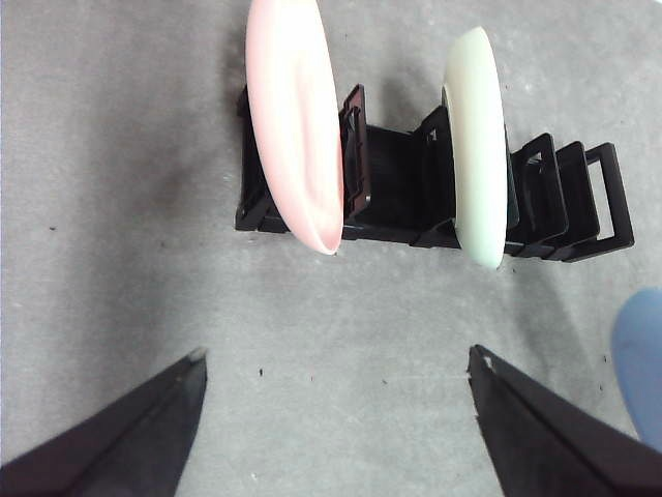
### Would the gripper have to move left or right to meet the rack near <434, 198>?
Right.

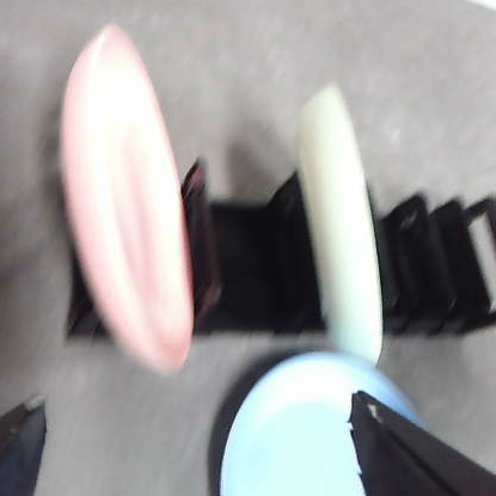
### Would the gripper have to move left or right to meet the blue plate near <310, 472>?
Right.

